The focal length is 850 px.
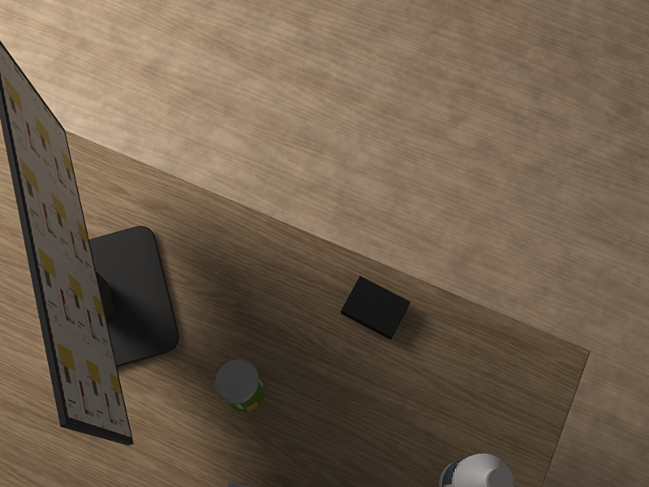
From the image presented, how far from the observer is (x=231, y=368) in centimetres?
122.9

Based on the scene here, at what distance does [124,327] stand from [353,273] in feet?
1.243

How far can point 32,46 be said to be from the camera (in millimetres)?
2239

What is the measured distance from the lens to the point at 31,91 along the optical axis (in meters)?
1.167

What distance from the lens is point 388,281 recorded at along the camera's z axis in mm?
1390

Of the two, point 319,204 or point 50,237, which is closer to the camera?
point 50,237

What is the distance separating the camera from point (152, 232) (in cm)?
140.9

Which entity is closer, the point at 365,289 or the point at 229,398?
the point at 229,398

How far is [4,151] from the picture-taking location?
1.465 metres

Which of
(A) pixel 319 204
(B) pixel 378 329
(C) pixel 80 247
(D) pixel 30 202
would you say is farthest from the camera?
(A) pixel 319 204

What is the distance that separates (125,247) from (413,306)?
48.2 centimetres

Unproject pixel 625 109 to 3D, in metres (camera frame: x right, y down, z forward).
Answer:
(0.766, -0.340, 2.167)

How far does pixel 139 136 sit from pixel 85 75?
0.231m

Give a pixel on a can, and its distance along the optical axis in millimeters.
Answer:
[238, 384], 1222 millimeters

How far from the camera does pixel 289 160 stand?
7.011 ft

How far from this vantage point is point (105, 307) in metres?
1.316

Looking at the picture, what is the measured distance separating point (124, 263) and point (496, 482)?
0.704m

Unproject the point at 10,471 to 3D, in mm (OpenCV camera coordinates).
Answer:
(-483, 351, 1309)
